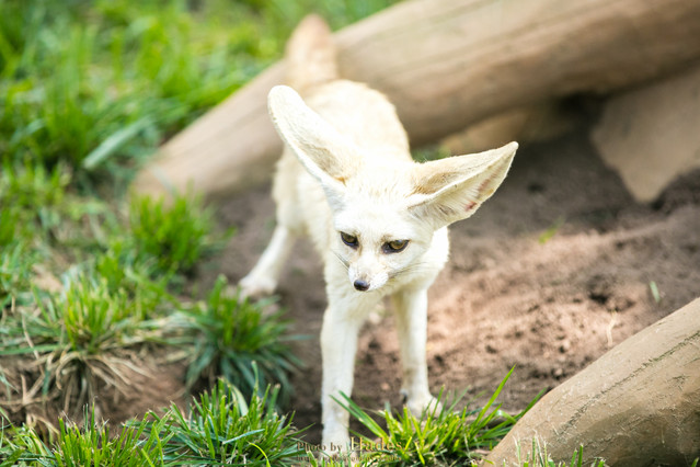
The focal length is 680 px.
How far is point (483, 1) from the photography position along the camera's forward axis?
4539mm

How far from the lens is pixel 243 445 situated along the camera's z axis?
3.05 metres

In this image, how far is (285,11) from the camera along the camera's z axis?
6734mm

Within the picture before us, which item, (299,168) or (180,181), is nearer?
(299,168)

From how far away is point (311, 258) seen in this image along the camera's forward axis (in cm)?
504

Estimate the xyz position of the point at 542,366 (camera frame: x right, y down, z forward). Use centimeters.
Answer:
(95, 66, 338)

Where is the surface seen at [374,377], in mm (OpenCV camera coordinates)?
(138, 823, 3912)

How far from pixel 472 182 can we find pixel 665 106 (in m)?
2.55

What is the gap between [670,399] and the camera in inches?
99.4

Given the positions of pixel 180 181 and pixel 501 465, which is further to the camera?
pixel 180 181

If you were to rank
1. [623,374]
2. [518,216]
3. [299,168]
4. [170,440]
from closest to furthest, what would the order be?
1. [623,374]
2. [170,440]
3. [299,168]
4. [518,216]

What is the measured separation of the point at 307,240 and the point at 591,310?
2.32 metres

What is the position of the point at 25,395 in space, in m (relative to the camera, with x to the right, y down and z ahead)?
(-1.65, 0.82, 3.49)

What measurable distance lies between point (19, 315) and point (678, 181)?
156 inches

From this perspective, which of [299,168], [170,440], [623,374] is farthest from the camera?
[299,168]

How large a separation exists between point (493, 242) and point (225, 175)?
212 cm

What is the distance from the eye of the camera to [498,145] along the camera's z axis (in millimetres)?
5453

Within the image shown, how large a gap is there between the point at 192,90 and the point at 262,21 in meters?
1.64

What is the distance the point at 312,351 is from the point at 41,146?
2560 mm

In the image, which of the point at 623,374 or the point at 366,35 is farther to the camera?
the point at 366,35

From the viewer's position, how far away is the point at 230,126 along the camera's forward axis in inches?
208

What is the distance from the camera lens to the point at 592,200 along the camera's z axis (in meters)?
4.71

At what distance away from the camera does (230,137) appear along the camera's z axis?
5.28 metres
